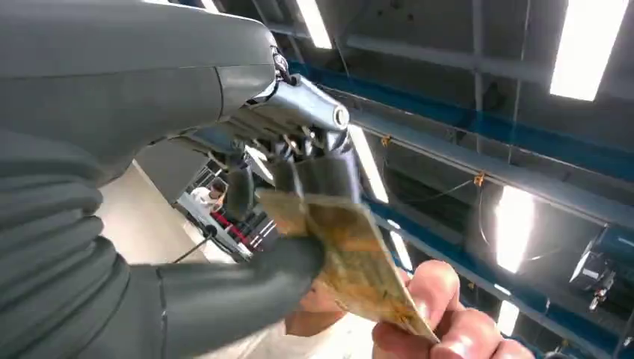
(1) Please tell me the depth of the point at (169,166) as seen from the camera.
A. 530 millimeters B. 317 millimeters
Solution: A
